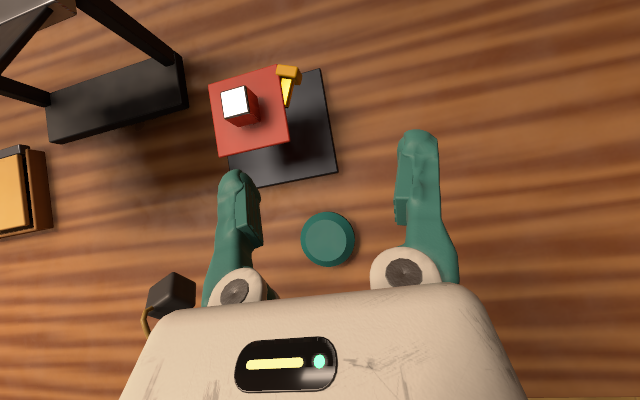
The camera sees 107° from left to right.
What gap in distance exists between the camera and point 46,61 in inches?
14.08

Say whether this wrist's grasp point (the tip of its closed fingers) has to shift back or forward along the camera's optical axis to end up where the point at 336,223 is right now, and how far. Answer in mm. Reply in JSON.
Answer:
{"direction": "forward", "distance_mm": 128}

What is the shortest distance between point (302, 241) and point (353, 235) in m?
0.06

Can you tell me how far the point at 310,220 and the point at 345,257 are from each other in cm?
5.4

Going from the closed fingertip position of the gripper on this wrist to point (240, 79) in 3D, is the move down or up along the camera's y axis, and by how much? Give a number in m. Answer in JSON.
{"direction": "up", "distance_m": 0.092}

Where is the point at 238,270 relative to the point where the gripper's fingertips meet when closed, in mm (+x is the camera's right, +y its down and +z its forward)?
(-28, 40, -43)

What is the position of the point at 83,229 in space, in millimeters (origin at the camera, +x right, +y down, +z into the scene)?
(-338, 42, 340)

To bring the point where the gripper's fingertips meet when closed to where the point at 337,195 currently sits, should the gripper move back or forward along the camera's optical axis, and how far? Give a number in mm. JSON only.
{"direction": "forward", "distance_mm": 146}

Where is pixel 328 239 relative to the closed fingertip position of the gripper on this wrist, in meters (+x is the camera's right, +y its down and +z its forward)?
(0.008, 0.058, 0.129)

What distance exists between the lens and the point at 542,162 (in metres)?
0.23

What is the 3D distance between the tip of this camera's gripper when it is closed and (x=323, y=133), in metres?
0.15

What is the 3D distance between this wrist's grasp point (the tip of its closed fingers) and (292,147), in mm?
158

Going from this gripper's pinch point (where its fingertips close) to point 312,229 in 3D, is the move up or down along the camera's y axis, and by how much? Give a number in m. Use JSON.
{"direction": "down", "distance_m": 0.048}

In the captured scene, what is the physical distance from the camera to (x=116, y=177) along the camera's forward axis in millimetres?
329

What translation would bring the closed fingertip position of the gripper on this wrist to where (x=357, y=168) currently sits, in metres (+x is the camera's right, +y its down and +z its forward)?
(0.040, -0.018, 0.142)

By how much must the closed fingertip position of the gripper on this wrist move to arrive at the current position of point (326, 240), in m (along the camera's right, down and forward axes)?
(0.006, 0.059, 0.130)

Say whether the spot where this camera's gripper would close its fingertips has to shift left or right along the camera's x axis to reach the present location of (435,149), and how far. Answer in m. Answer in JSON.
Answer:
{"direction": "right", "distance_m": 0.045}

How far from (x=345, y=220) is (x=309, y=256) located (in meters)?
0.06

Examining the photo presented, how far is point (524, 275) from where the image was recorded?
0.757 feet

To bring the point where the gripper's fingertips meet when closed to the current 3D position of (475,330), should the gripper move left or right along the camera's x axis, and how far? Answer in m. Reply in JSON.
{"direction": "right", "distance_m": 0.024}
